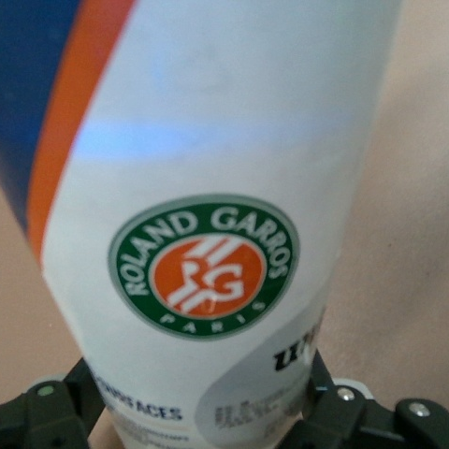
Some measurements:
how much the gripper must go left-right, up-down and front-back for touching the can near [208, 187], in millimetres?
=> 7 right, 78 up, 100 back
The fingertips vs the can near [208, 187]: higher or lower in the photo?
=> lower
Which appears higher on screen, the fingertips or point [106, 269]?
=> point [106, 269]
